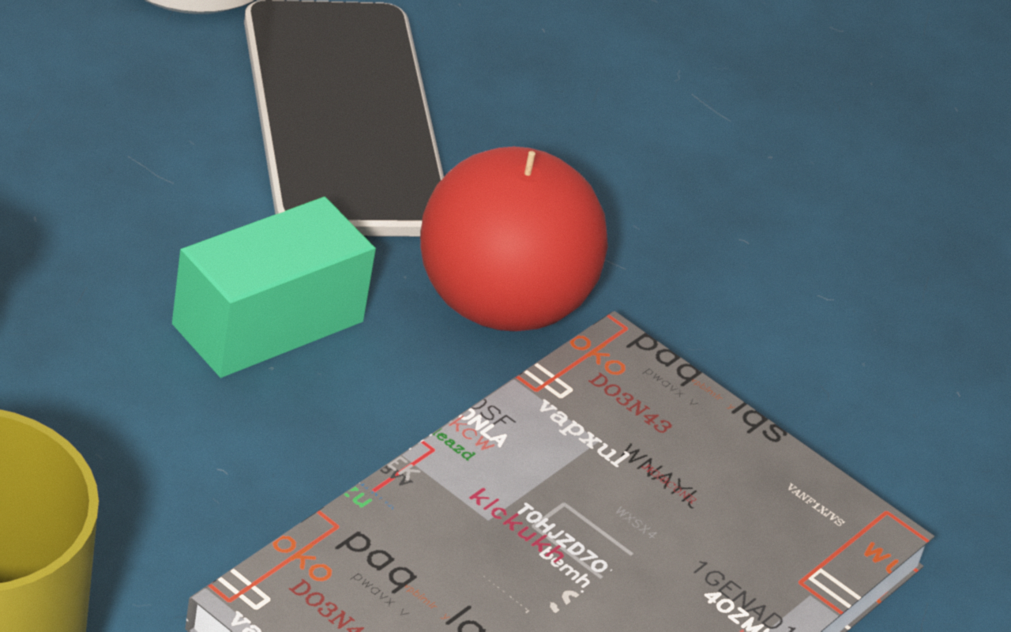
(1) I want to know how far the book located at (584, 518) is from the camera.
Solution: 1120 millimeters
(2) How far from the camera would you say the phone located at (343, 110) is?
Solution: 1287 millimeters
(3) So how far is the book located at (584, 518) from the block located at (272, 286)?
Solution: 148 millimeters
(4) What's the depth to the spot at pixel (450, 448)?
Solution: 1136 millimeters
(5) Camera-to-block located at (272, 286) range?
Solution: 1152 millimeters
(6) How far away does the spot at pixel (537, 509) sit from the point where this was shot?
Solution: 1120 millimeters
